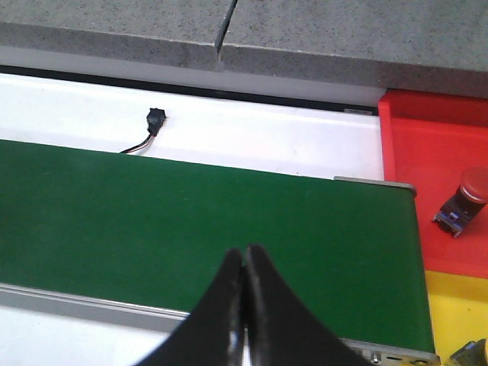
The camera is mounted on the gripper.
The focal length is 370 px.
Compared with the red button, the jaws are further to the left in the image.
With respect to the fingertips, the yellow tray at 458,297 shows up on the right side of the frame.
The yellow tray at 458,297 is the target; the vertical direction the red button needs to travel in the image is down.
